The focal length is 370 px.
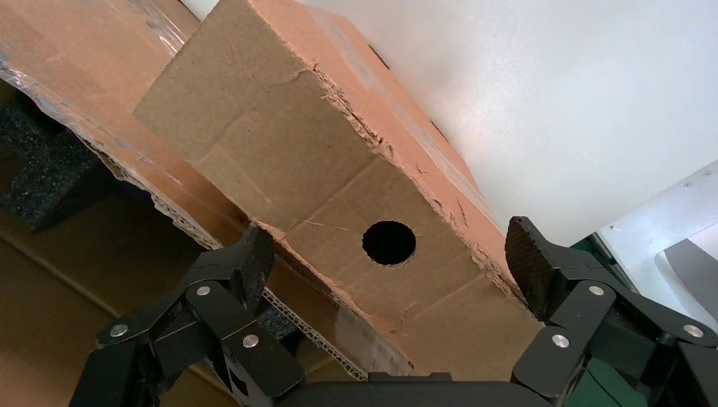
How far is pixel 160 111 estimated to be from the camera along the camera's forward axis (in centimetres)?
11.6

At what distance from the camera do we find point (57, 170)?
1.162ft

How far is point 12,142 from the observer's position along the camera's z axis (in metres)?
0.34

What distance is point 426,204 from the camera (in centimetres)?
12.2

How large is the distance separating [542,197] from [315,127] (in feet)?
1.15

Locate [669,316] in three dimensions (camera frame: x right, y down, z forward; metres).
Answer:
(0.082, 0.029, 0.097)

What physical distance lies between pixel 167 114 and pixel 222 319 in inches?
2.67

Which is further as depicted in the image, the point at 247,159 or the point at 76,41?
the point at 76,41

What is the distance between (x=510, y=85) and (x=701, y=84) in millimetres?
168

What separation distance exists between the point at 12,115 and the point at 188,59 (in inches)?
13.90

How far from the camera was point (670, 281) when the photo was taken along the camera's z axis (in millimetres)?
849

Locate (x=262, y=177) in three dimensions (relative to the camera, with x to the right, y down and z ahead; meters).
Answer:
(-0.033, -0.010, 0.124)

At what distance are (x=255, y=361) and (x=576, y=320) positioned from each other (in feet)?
0.26

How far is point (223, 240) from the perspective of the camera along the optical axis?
0.19 m

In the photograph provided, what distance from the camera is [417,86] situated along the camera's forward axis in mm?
335

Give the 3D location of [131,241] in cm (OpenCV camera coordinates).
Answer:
(-28.1, 4.1, 45.1)

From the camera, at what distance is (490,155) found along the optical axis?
0.37 metres

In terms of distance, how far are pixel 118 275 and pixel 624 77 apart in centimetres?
56.0

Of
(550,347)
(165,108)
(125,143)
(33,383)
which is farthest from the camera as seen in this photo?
(33,383)

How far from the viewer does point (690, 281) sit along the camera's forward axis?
2.621 ft

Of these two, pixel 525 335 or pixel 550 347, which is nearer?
pixel 550 347

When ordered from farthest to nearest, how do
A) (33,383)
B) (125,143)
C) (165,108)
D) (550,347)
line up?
1. (33,383)
2. (125,143)
3. (165,108)
4. (550,347)
